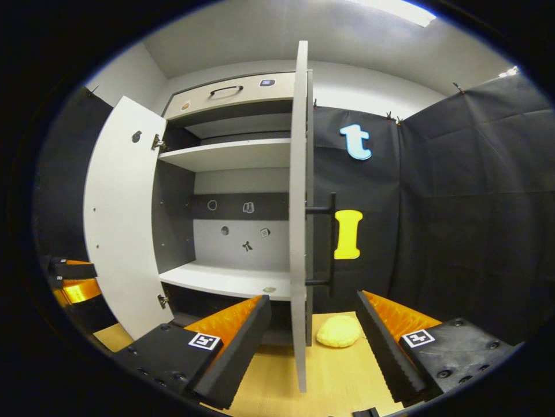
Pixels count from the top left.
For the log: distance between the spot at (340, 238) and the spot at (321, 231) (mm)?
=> 120mm
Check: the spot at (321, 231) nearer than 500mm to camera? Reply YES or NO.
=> NO
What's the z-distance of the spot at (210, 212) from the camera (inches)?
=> 27.7in
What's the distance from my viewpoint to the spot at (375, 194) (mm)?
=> 918mm
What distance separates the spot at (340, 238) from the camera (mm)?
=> 955mm
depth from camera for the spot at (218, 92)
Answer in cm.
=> 47.0cm
